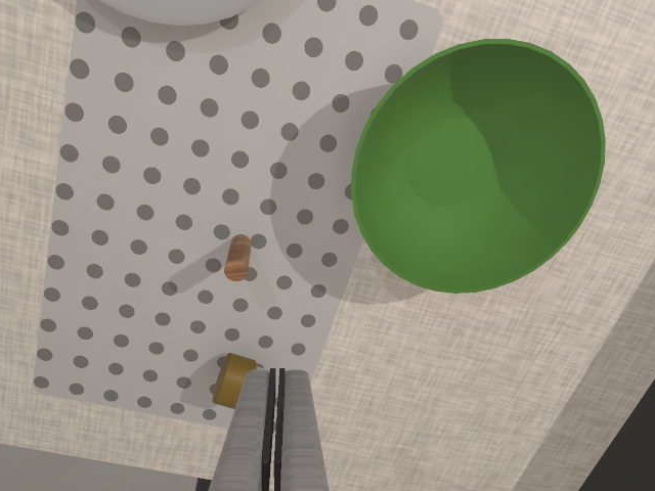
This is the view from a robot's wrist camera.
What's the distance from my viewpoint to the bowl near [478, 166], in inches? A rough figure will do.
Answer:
15 in.
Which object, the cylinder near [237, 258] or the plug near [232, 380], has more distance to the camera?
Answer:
The plug.
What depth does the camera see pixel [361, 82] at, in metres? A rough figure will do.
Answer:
0.36 m.
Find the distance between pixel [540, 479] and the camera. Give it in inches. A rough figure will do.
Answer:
21 in.
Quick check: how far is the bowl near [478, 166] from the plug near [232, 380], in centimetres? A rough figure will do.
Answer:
28 cm.
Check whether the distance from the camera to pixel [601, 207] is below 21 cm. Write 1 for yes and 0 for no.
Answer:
0
